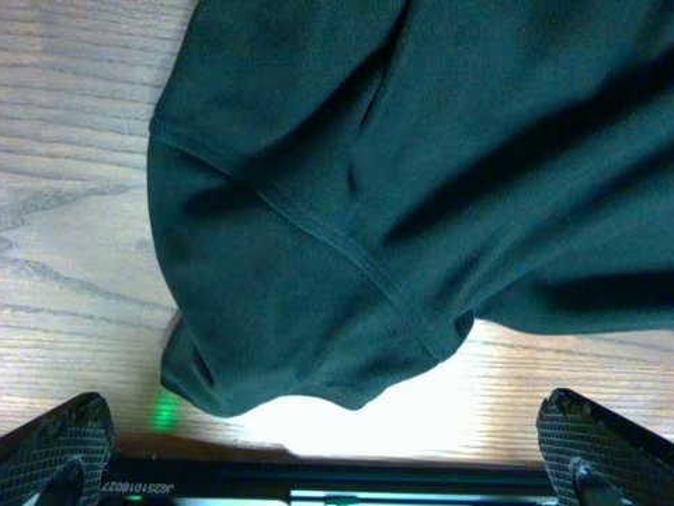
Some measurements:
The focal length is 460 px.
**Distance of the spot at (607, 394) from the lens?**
Roughly 29 centimetres.

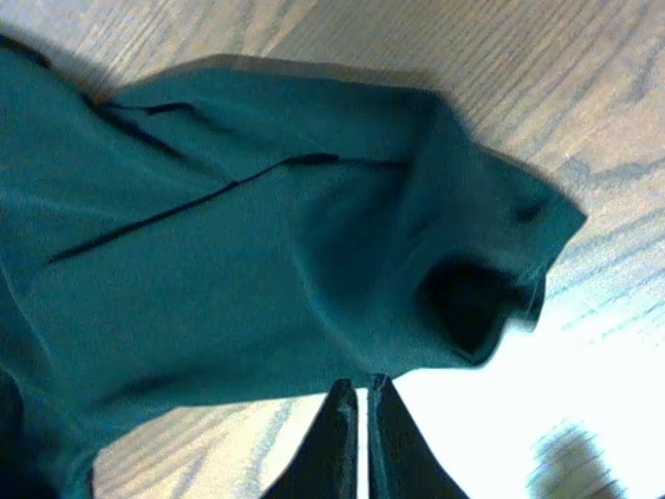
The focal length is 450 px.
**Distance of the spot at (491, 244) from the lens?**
Roughly 26 centimetres.

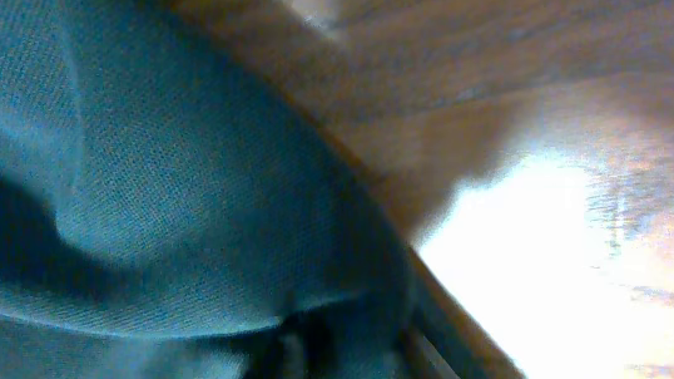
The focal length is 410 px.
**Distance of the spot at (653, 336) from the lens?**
Roughly 10 centimetres.

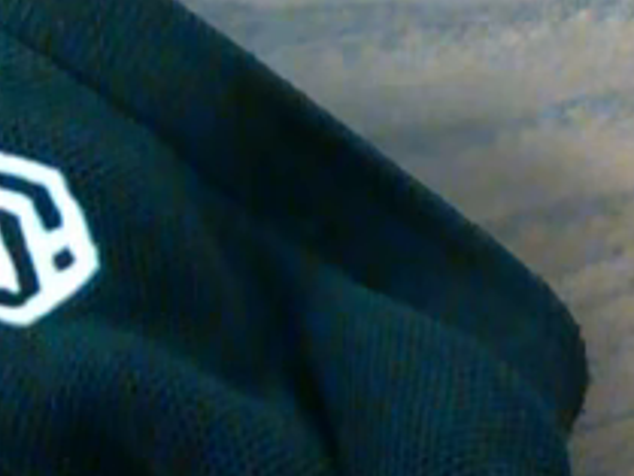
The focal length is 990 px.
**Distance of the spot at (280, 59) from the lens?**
Roughly 12 centimetres.

